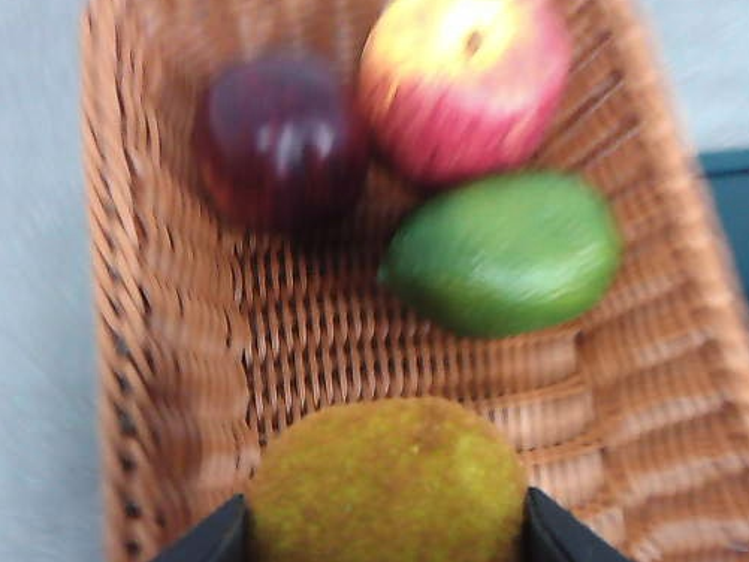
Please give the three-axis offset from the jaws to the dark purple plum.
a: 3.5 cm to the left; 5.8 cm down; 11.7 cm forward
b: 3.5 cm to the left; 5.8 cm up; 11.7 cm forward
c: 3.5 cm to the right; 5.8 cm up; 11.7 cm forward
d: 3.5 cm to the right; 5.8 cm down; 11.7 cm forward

b

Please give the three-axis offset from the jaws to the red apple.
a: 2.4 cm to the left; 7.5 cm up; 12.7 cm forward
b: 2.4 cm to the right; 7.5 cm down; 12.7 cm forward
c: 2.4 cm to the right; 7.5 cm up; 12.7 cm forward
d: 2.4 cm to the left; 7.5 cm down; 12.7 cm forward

c

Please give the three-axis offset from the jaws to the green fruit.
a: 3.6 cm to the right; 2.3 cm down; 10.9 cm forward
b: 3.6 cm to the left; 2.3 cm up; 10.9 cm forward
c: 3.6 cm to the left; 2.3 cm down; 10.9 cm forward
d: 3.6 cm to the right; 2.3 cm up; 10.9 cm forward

d

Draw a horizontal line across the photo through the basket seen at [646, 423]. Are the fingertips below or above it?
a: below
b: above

a

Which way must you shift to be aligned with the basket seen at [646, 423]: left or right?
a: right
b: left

a

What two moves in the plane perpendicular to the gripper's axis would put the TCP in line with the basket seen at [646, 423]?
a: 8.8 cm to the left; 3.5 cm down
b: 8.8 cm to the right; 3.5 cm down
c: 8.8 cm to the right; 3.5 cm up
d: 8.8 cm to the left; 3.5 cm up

b

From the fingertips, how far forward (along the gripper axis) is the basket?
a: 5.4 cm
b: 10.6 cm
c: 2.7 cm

b

